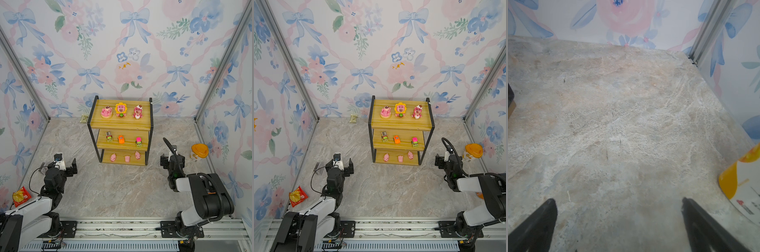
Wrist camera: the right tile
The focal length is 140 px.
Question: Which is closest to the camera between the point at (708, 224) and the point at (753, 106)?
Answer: The point at (708, 224) is nearer.

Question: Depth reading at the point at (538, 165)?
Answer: I'd estimate 15 cm.

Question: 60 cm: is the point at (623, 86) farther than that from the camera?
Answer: No

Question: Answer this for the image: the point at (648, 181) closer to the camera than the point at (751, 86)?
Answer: Yes

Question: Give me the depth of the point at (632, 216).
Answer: 15 cm or so.

